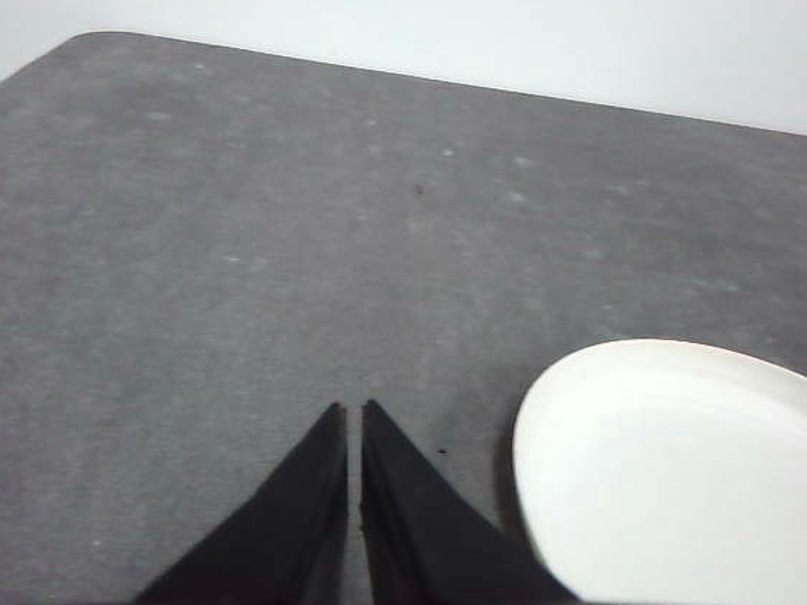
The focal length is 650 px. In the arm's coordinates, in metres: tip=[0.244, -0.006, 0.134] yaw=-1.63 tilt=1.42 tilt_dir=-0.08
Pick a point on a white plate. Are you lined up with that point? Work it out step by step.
White plate: at (668, 472)
Where the gripper would land if lowered straight down: below the picture
Offset right in the picture ≈ 0.150 m
Offset up in the picture ≈ 0.111 m
Picture right, in the arm's axes = (cos(yaw), sin(yaw)) = (cos(-1.63), sin(-1.63)) = (-0.059, -0.998)
Picture up, in the arm's axes = (-sin(yaw), cos(yaw)) = (0.998, -0.059)
Move = offset right × picture right + offset up × picture up = 0.150 × (-0.059, -0.998) + 0.111 × (0.998, -0.059) = (0.102, -0.156) m
Goal = tip + move = (0.244, -0.006) + (0.102, -0.156) = (0.346, -0.162) m
Length of the move = √(0.102² + (-0.156)²) = 0.186 m
Lined up (within 0.02 m)? 0.186 ≥ 0.02, so no
